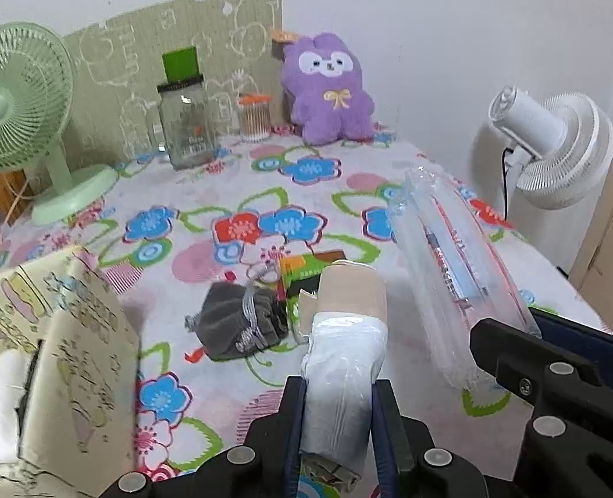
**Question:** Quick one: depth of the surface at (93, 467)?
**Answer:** 4.9 in

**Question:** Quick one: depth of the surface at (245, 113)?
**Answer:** 22.2 in

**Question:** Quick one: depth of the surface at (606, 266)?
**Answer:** 37.3 in

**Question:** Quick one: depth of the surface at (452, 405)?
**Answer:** 7.6 in

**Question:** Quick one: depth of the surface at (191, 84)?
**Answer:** 18.3 in

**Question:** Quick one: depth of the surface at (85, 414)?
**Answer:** 5.4 in

